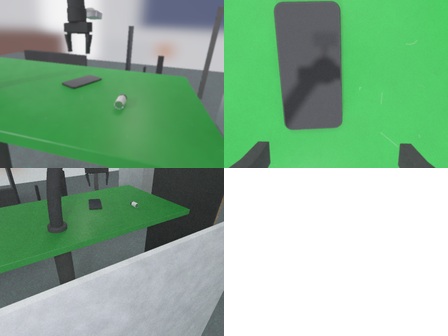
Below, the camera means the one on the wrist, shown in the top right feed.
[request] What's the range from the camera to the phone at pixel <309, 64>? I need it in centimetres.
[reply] around 23 centimetres
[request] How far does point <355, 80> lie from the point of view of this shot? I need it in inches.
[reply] around 10 inches
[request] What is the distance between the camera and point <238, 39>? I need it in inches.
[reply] around 9 inches
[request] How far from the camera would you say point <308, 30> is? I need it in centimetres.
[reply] around 22 centimetres
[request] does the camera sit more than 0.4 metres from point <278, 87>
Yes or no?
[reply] no
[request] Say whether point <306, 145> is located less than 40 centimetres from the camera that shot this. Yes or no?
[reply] yes
